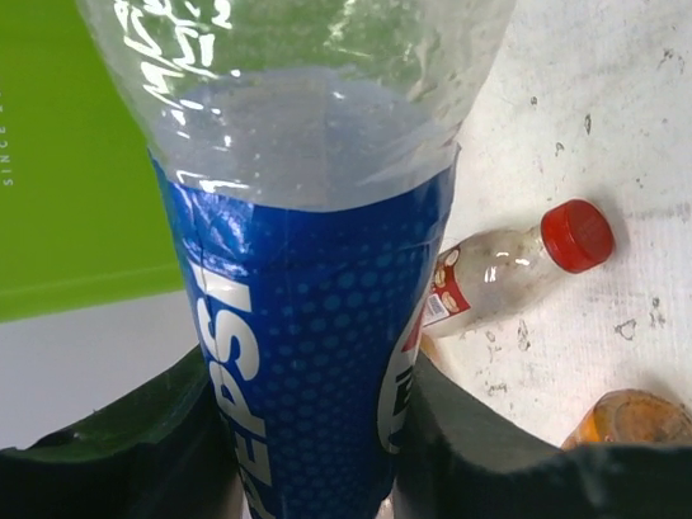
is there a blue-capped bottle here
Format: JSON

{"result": false}

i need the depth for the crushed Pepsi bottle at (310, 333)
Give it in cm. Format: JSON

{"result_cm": 7.3}

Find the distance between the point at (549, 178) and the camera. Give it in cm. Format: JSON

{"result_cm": 35.4}

